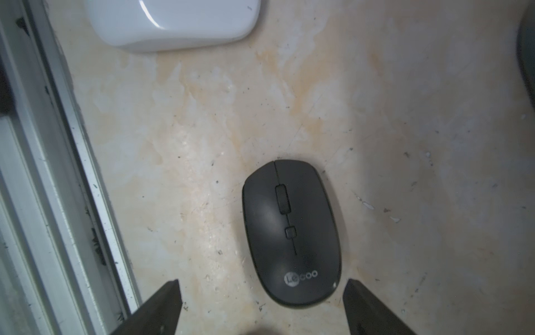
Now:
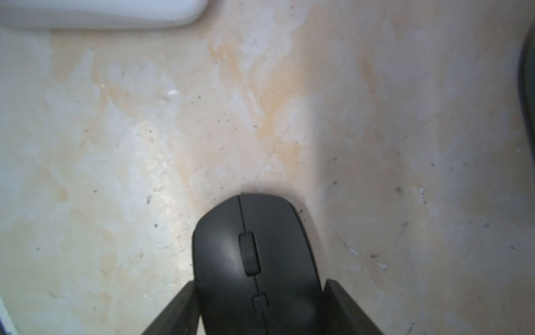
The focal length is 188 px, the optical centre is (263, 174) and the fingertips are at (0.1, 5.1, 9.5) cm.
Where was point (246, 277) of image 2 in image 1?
[280, 215]
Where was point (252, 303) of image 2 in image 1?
[285, 233]
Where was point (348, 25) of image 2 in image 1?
[359, 26]
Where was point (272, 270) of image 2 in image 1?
[299, 211]
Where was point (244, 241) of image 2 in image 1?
[279, 191]
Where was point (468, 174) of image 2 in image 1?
[472, 140]
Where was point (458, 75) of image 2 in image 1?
[456, 56]
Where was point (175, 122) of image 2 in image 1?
[232, 107]
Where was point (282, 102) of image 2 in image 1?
[308, 88]
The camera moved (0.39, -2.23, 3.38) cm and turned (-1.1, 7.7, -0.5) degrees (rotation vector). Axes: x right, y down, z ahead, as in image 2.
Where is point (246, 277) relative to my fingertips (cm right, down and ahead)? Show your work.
Match in image 1: (280, 215)
Lens distortion: small
With the camera's turn undone = (280, 215) rotated by (1.1, -7.7, 0.5) degrees = (254, 211)
Parallax in y = 211 - 277 = -66 px
Pixels from centre = 211 - 174 = 37 px
Depth = (focal length × move down - pixels from centre × move ahead) / parallax = (188 × (-2.23) - 37 × 3.38) / (-66) = (-419.24 - 125.06) / (-66) = -544.3 / (-66) = 8.2 cm
Right of the camera ≈ -0.7 cm
Down from the camera ≈ 4.2 cm
Offset = (right, down, depth) - fingertips = (-0.7, 4.2, 8.2) - (0.1, 5.1, 9.5) = (-0.8, -0.9, -1.3) cm
Between the fingers? maybe
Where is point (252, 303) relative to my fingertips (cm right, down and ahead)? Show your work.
Match in image 1: (285, 233)
Lens distortion: small
With the camera's turn undone = (285, 233) rotated by (1.1, -7.7, 0.5) degrees = (259, 229)
Parallax in y = 229 - 303 = -74 px
Pixels from centre = 229 - 174 = 55 px
Depth = (focal length × move down - pixels from centre × move ahead) / parallax = (188 × (-2.23) - 55 × 3.38) / (-74) = (-419.24 - 185.9) / (-74) = -605.14 / (-74) = 8.2 cm
Right of the camera ≈ -0.5 cm
Down from the camera ≈ 5.2 cm
Offset = (right, down, depth) - fingertips = (-0.5, 5.2, 8.2) - (0.1, 5.1, 9.5) = (-0.6, 0.1, -1.3) cm
Between the fingers? yes
